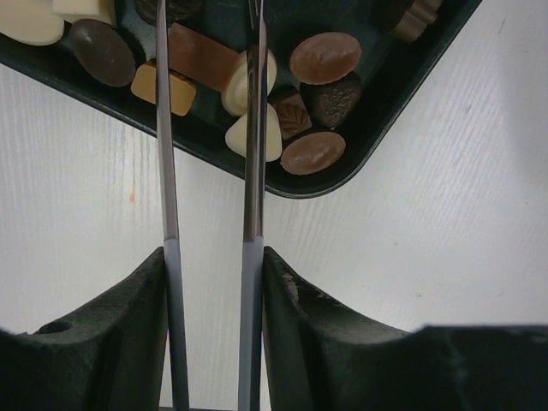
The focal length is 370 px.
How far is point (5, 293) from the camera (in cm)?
26.8
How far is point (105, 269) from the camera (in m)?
0.261
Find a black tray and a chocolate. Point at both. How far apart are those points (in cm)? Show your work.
Black tray: at (396, 63), depth ≈ 19.5 cm
Chocolate: at (326, 56), depth ≈ 18.5 cm
Difference across the image ≈ 4.0 cm
Depth difference = 19.5 - 18.5 = 1.0 cm
Distance = √(difference across the image² + depth difference²) = √(4.0² + 1.0²) = 4.1 cm
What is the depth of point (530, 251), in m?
0.262
